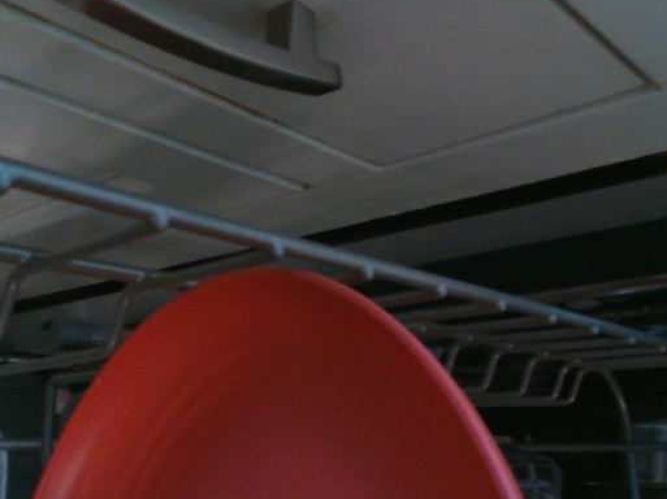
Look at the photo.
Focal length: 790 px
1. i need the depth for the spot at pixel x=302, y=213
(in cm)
Maybe 40.8 centimetres.
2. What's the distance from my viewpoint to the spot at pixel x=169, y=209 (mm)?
I'd estimate 155 millimetres.
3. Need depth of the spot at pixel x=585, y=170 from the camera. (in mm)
Maybe 362 millimetres.
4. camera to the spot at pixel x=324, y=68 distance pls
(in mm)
That's 227 millimetres.
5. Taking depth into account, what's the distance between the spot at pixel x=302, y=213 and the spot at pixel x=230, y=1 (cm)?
Just about 19.3 centimetres.
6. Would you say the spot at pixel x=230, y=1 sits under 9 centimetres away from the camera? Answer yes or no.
no
